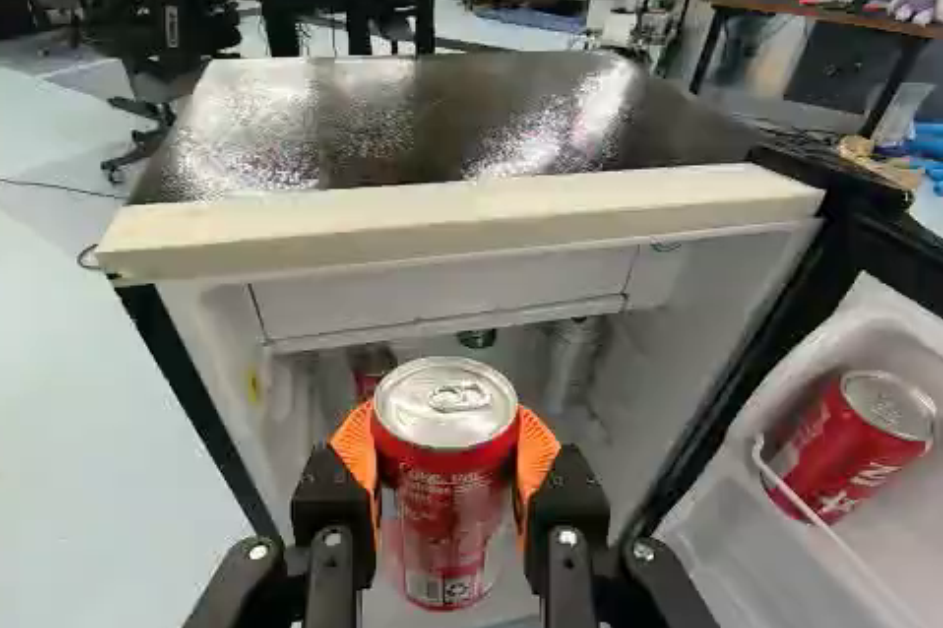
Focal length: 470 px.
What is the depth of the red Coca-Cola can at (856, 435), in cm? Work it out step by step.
Real size ~ 9.4 cm
Opposite edges: (797, 494), (909, 383)
Size in pixels = sqrt((909 - 797)**2 + (494 - 383)**2) = 158 px
Distance from the camera = focal length * real size / size in pixels = 470 * 9.4 / 158 = 28.0 cm
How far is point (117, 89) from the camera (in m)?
2.925
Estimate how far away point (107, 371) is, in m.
1.232
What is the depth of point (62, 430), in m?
1.092
